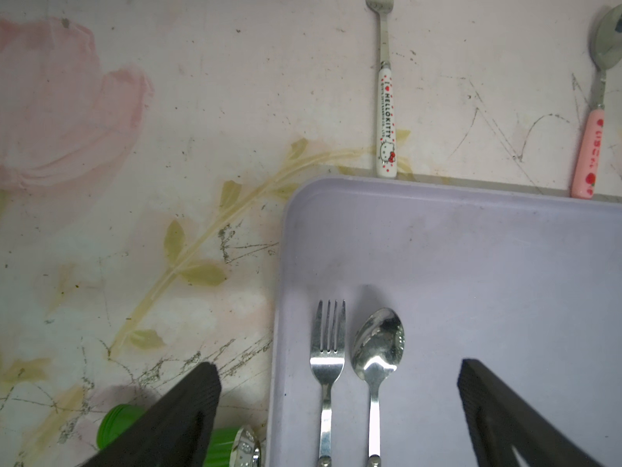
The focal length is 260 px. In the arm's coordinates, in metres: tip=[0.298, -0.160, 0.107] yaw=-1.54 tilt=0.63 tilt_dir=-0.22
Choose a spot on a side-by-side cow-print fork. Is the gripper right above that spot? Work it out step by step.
Side-by-side cow-print fork: pixel (329, 356)
Spot straight below the gripper: (318, 326)
Gap right in the image ≈ 0.007 m
Gap up in the image ≈ -0.019 m
Image right, in the arm's axes = (cos(yaw), sin(yaw)) = (cos(-1.54), sin(-1.54)) = (0.031, -1.000)
Image up, in the arm's axes = (-sin(yaw), cos(yaw)) = (1.000, 0.031)
Move = gap right · image right + gap up · image up = 0.007 · (0.031, -1.000) + (-0.019) · (1.000, 0.031) = (-0.019, -0.008) m
Target = tip + move = (0.298, -0.160) + (-0.019, -0.008) = (0.279, -0.168) m
Length of the move = √((-0.019)² + (-0.008)²) = 0.021 m
Lined up (within 0.02 m)? 0.021 ≥ 0.02, so no
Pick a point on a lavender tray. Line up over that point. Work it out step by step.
Lavender tray: pixel (535, 302)
Spot straight below the gripper: (318, 326)
Gap right in the image ≈ 0.177 m
Gap up in the image ≈ 0.009 m
Image right, in the arm's axes = (cos(yaw), sin(yaw)) = (cos(-1.54), sin(-1.54)) = (0.031, -1.000)
Image up, in the arm's axes = (-sin(yaw), cos(yaw)) = (1.000, 0.031)
Move = gap right · image right + gap up · image up = 0.177 · (0.031, -1.000) + 0.009 · (1.000, 0.031) = (0.014, -0.177) m
Target = tip + move = (0.298, -0.160) + (0.014, -0.177) = (0.312, -0.337) m
Length of the move = √(0.014² + (-0.177)²) = 0.178 m
Lined up to begin with (within 0.02 m)? 0.178 ≥ 0.02, so no
